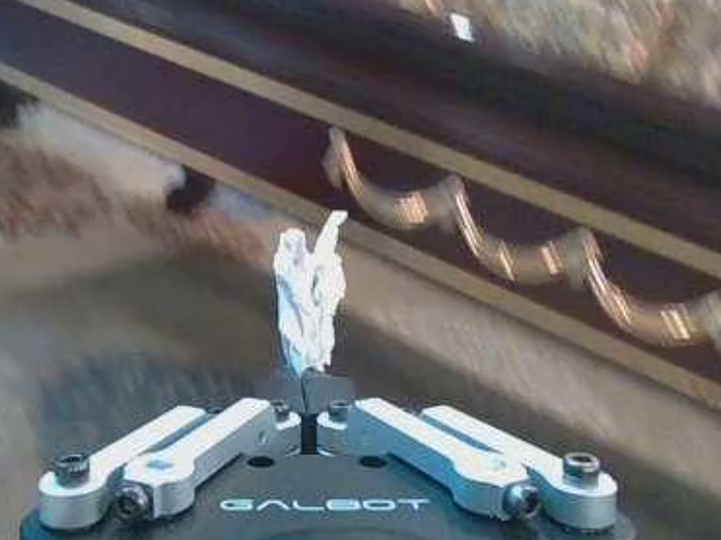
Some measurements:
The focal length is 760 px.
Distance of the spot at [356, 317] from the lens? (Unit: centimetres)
It's 139.7 centimetres away.

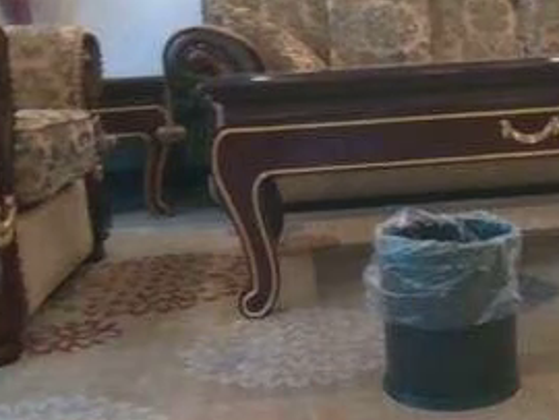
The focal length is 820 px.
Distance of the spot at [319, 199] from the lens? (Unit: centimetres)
It's 294.5 centimetres away.

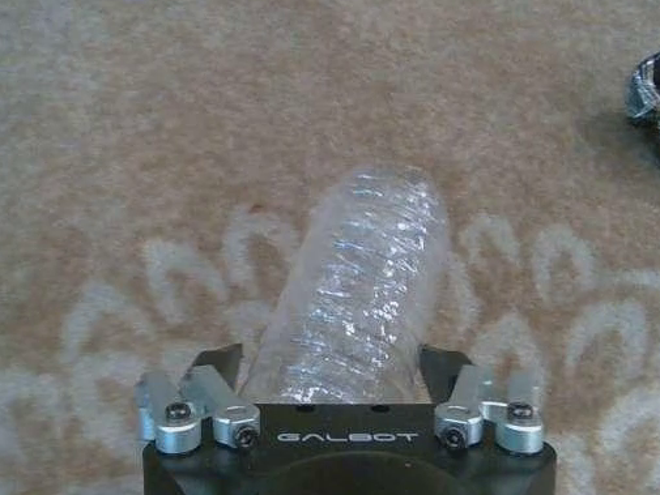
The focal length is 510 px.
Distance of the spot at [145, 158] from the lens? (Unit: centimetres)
It's 28.3 centimetres away.

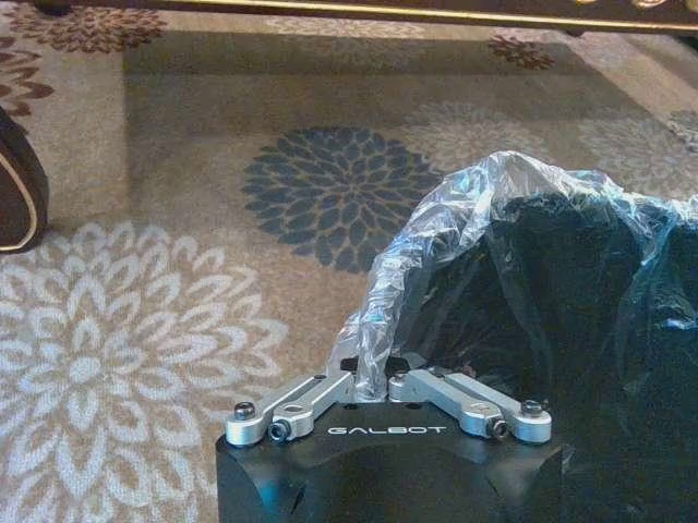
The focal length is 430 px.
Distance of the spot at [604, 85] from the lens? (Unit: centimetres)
It's 124.9 centimetres away.

